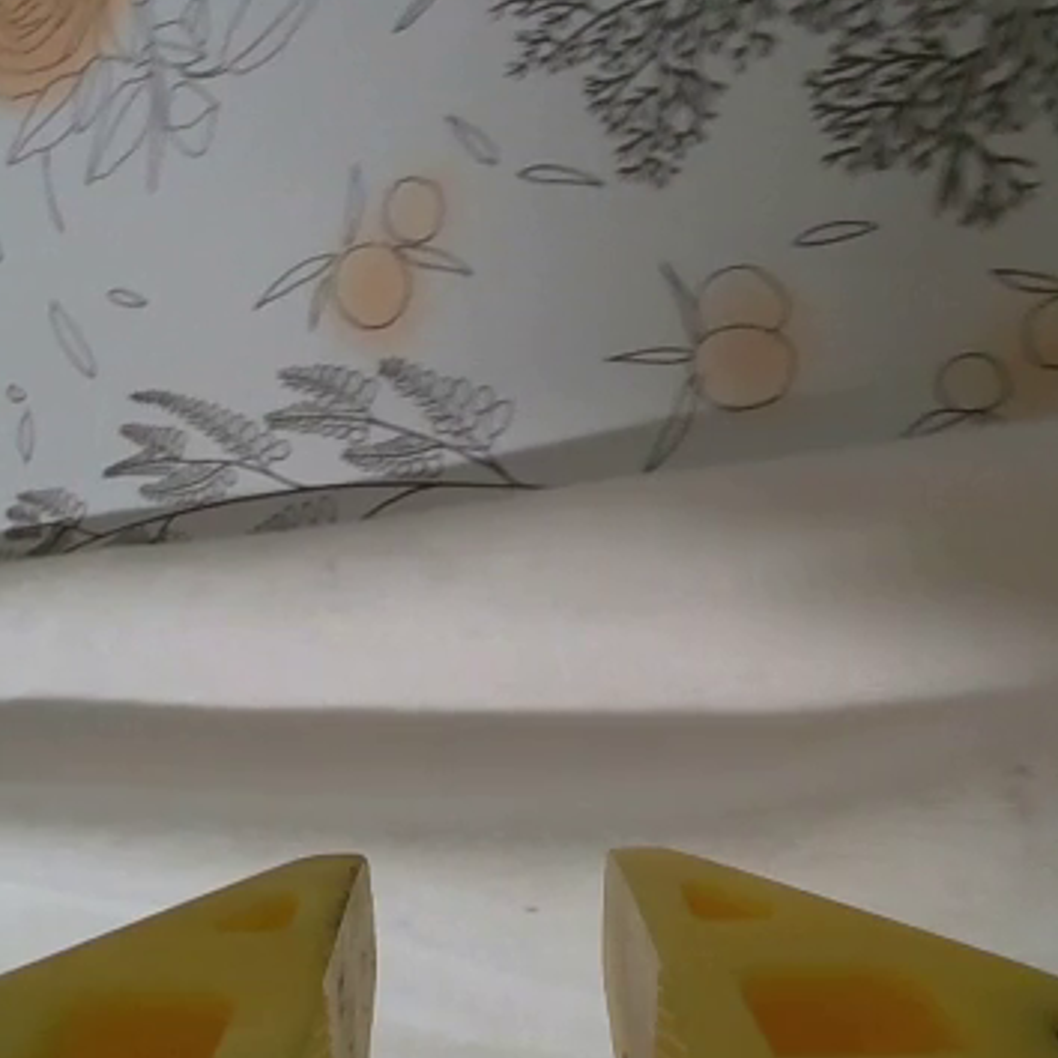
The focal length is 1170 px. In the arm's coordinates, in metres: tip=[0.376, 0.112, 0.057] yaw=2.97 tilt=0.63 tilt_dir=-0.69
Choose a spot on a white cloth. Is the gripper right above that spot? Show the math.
White cloth: pixel (1053, 697)
Spot straight below the gripper: (685, 735)
Error right in the image ≈ 0.036 m
Error up in the image ≈ 0.010 m
Image right, in the arm's axes = (cos(yaw), sin(yaw)) = (cos(2.97), sin(2.97)) = (-0.985, 0.171)
Image up, in the arm's axes = (-sin(yaw), cos(yaw)) = (-0.171, -0.985)
Move = error right × image right + error up × image up = 0.036 × (-0.985, 0.171) + 0.010 × (-0.171, -0.985) = (-0.037, -0.004) m
New position = tip + move = (0.376, 0.112) + (-0.037, -0.004) = (0.339, 0.108) m
Distance to move = √((-0.037)² + (-0.004)²) = 0.037 m
Lined up (within 0.02 m)? 0.037 ≥ 0.02, so no
